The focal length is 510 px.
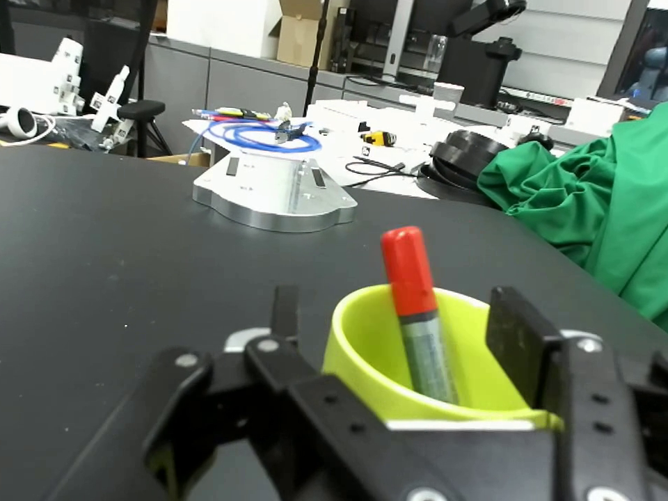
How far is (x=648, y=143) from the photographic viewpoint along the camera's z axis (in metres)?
0.758

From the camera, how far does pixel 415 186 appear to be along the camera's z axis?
0.924 meters

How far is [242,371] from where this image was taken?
11.6cm

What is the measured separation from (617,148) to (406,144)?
42.8cm

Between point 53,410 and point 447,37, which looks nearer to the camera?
point 53,410

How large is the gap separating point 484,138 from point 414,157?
0.557 feet

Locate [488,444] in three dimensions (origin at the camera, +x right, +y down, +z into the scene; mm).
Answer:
(28, 35, 94)

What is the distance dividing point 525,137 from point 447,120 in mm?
231

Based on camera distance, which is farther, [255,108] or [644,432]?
[255,108]

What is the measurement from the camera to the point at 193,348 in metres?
0.319

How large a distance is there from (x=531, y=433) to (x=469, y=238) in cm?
54.6

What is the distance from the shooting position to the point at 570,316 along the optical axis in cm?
47.4

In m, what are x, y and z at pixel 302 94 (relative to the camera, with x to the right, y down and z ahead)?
(-0.156, -0.761, 2.494)

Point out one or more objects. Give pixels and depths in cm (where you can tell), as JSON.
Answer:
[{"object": "red marker", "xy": [411, 278], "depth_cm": 20.6}, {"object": "mug", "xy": [353, 383]}]

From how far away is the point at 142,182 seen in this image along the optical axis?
59.5 centimetres

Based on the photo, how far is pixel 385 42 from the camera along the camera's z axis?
8.064 feet

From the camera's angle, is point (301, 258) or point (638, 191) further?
point (638, 191)

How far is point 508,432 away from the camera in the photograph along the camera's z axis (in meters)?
0.097
